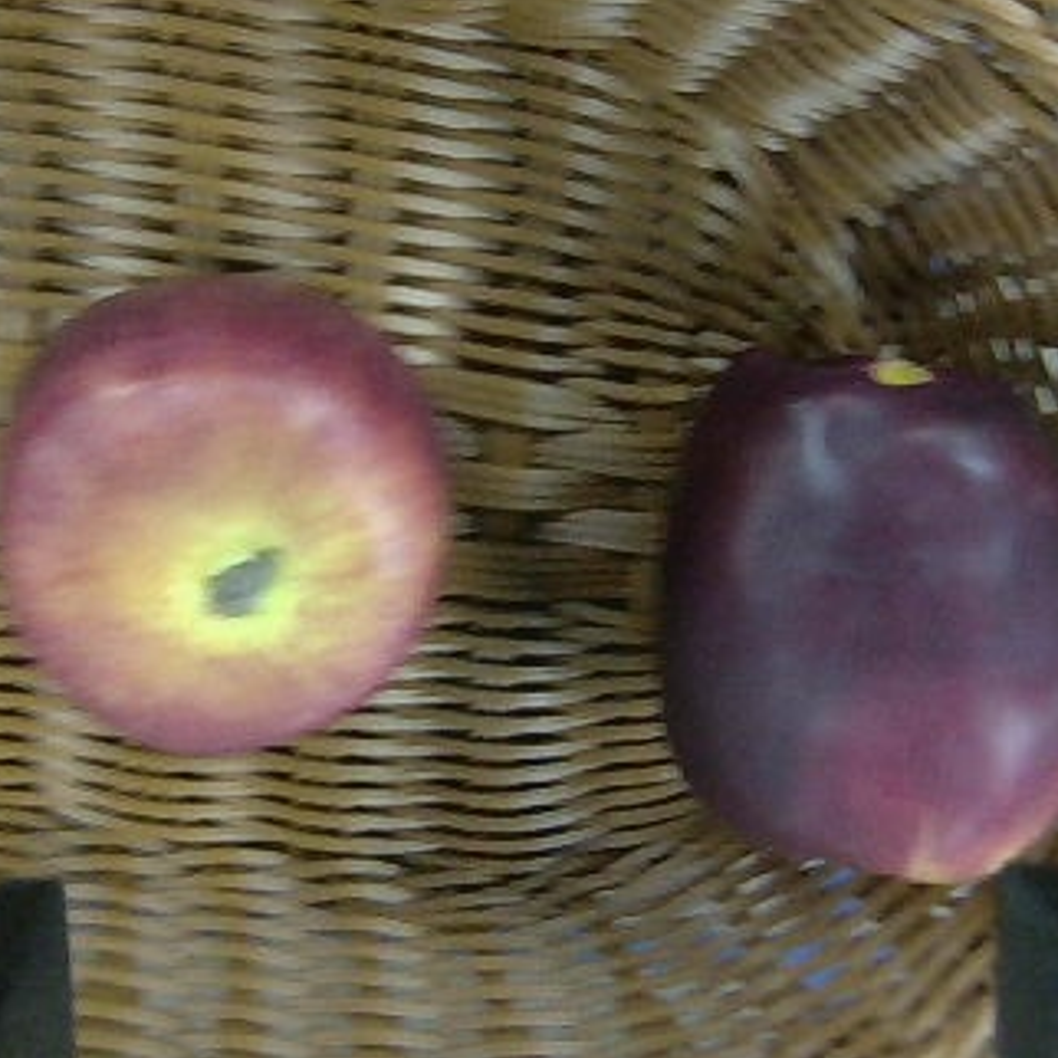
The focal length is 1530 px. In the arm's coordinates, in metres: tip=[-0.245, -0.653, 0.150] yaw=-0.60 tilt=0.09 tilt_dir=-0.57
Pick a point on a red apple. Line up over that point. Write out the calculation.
Red apple: pixel (225, 471)
Spot straight below the gripper: (416, 600)
Gap right in the picture ~ -0.032 m
Gap up in the picture ~ 0.038 m
Picture right, in the arm's axes = (cos(yaw), sin(yaw)) = (cos(-0.60), sin(-0.60)) = (0.825, -0.565)
Picture up, in the arm's axes = (-sin(yaw), cos(yaw)) = (0.565, 0.825)
Move = gap right * picture right + gap up * picture up = -0.032 * (0.825, -0.565) + 0.038 * (0.565, 0.825) = (-0.005, 0.049) m
New position = tip + move = (-0.245, -0.653) + (-0.005, 0.049) = (-0.250, -0.604) m
Length of the move = sqrt((-0.005)**2 + 0.049**2) = 0.049 m
Lined up to begin with (within 0.02 m)? 0.049 >= 0.02, so no
